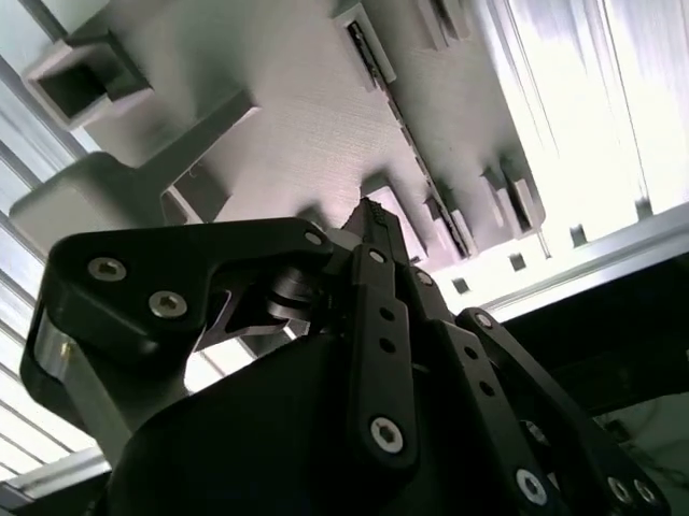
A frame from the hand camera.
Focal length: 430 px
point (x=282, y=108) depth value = 0.225 m.
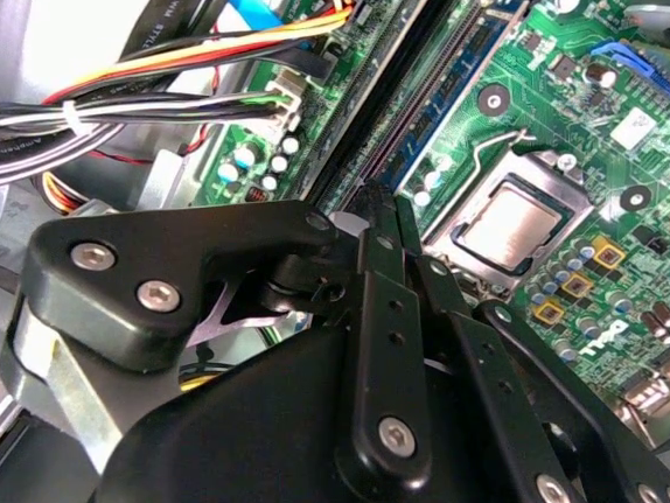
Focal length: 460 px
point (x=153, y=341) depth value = 0.070 m.
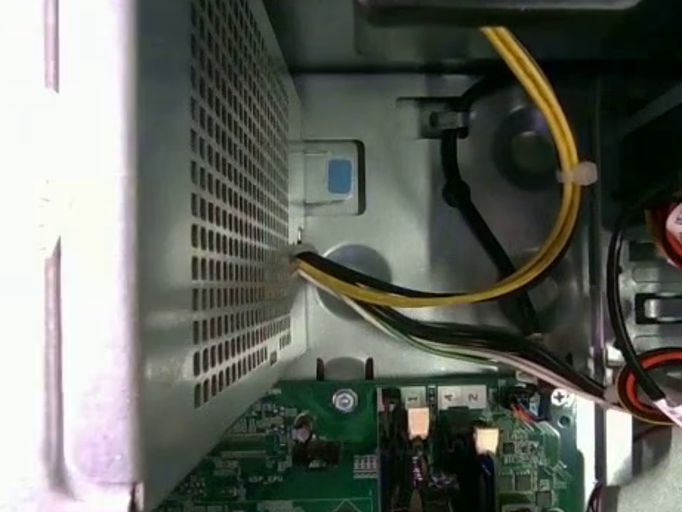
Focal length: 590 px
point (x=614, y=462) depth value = 0.196 m.
